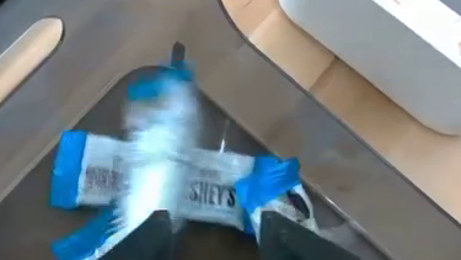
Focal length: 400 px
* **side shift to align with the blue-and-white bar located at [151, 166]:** 22 mm to the left.
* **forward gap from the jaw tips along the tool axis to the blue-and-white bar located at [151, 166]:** 57 mm.
